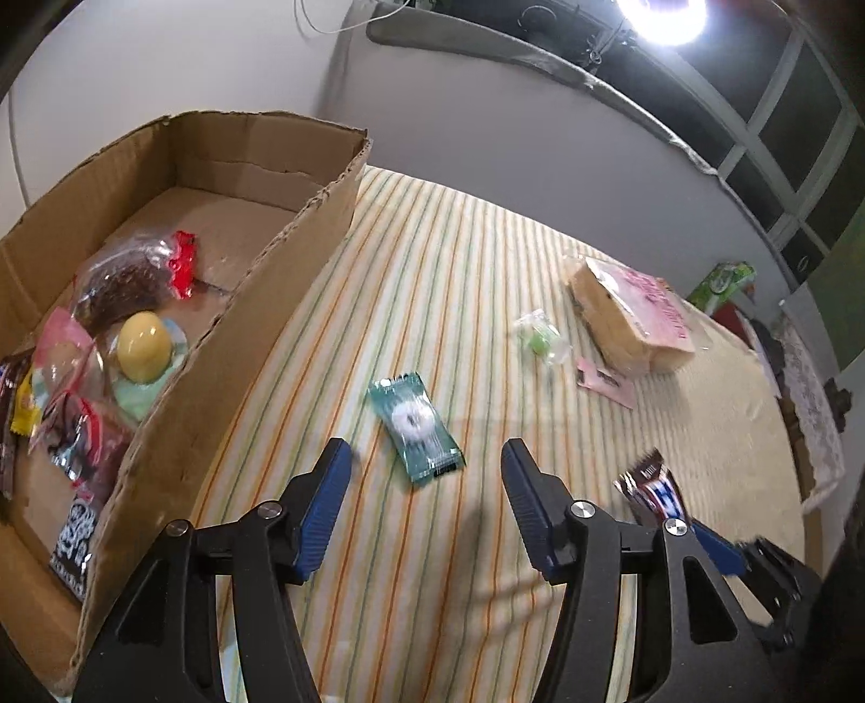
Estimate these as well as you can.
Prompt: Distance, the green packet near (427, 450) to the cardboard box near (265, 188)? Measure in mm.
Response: 184 mm

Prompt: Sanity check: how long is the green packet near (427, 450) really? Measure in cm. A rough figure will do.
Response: 5 cm

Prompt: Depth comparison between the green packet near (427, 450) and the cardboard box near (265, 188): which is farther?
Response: The cardboard box

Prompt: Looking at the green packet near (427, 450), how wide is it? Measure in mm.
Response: 23 mm

